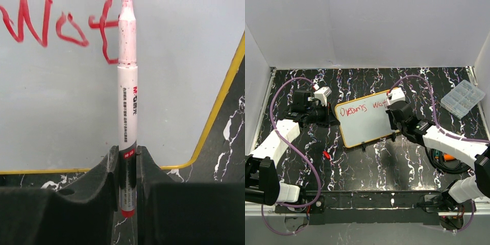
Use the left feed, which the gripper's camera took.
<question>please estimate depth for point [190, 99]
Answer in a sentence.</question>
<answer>From the lens, point [190, 99] is about 0.161 m away.</answer>
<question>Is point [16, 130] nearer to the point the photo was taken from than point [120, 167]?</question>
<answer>No</answer>
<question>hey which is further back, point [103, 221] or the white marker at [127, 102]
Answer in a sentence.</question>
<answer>As for point [103, 221] and the white marker at [127, 102], the farther away is the white marker at [127, 102].</answer>
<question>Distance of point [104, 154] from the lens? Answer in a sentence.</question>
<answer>Point [104, 154] has a depth from the camera of 0.219 m.</answer>
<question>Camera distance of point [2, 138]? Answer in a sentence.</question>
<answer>The estimated depth of point [2, 138] from the camera is 0.196 m.</answer>
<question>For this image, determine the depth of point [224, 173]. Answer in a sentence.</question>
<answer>In this image, the depth of point [224, 173] is roughly 0.261 m.</answer>
